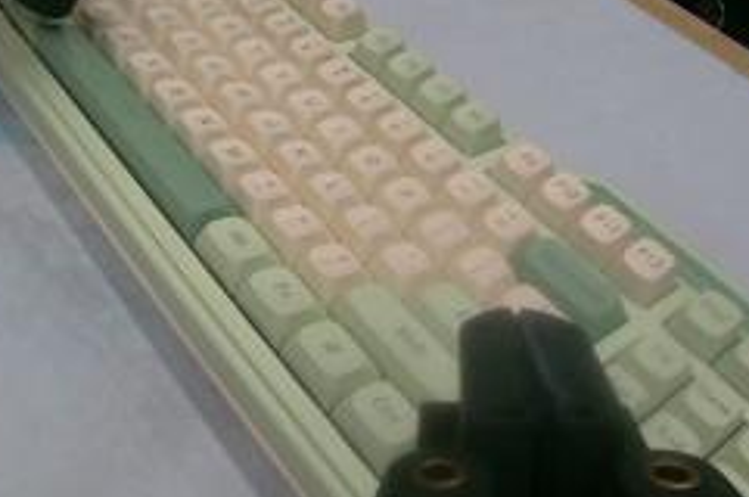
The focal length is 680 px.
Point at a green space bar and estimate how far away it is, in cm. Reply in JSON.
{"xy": [184, 194], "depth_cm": 20.0}
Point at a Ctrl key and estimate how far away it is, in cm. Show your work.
Location: (374, 417)
Edge pixels: (352, 445), (405, 402)
Apparent size = √((405 − 352)² + (445 − 402)²) = 68 px
Actual size ≈ 1.7 cm
Distance = focal length × actual size ÷ apparent size = 680 × 1.7 ÷ 68 = 17.0 cm
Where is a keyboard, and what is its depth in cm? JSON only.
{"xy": [334, 212], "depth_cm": 21.1}
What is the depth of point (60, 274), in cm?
20.5
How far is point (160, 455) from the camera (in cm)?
17.6
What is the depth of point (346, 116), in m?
0.243
